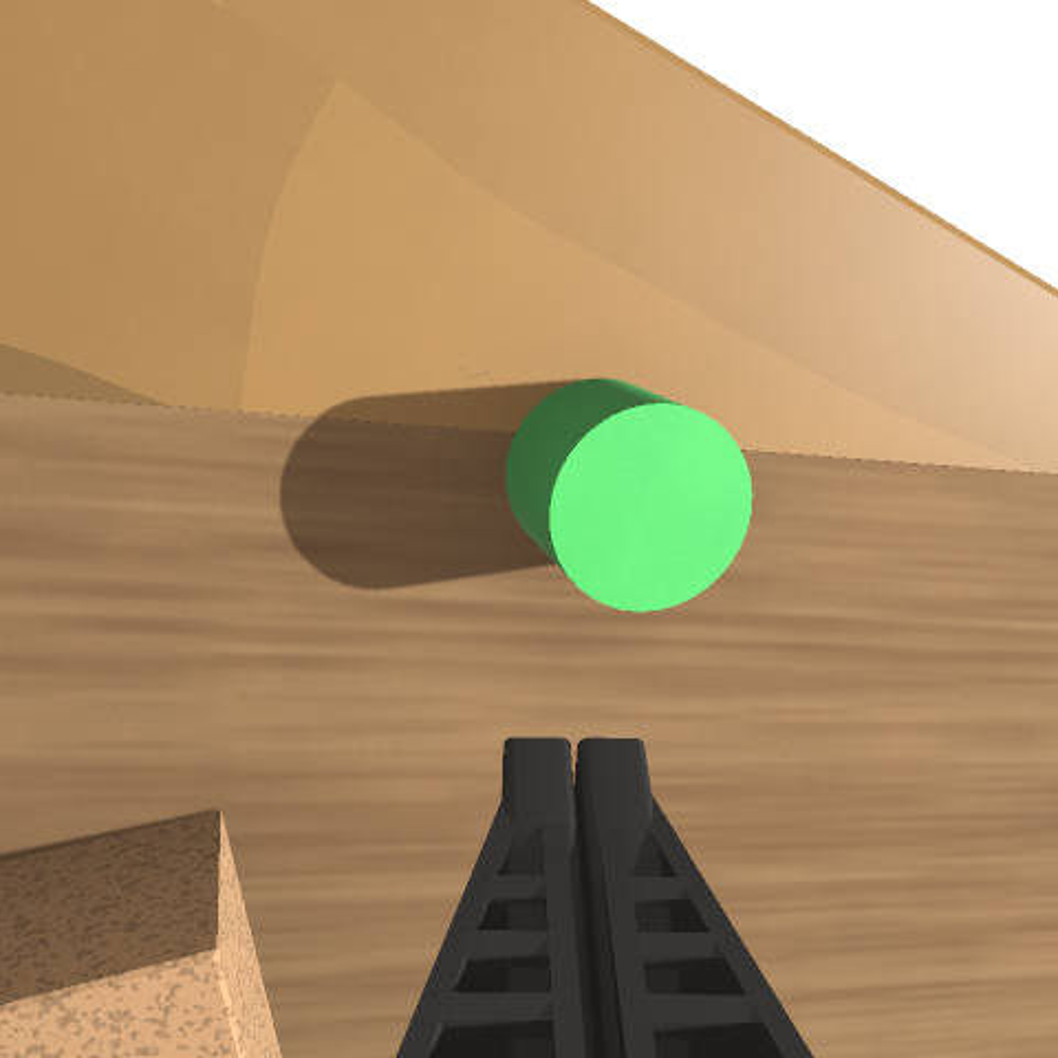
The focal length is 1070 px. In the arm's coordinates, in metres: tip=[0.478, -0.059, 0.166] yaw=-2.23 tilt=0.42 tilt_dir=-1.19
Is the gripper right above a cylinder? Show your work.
Cylinder: at (629, 492)
Going straight down, the gripper lands at: (443, 578)
Offset right in the picture ~ 0.023 m
Offset up in the picture ~ 0.021 m
Picture right, in the arm's axes = (cos(yaw), sin(yaw)) = (cos(-2.23), sin(-2.23)) = (-0.612, -0.790)
Picture up, in the arm's axes = (-sin(yaw), cos(yaw)) = (0.790, -0.612)
Move = offset right * picture right + offset up * picture up = 0.023 * (-0.612, -0.790) + 0.021 * (0.790, -0.612) = (0.003, -0.031) m
Goal = tip + move = (0.478, -0.059) + (0.003, -0.031) = (0.481, -0.090) m
Length of the move = sqrt(0.003**2 + (-0.031)**2) = 0.031 m
Lined up (within 0.02 m)? 0.031 >= 0.02, so no
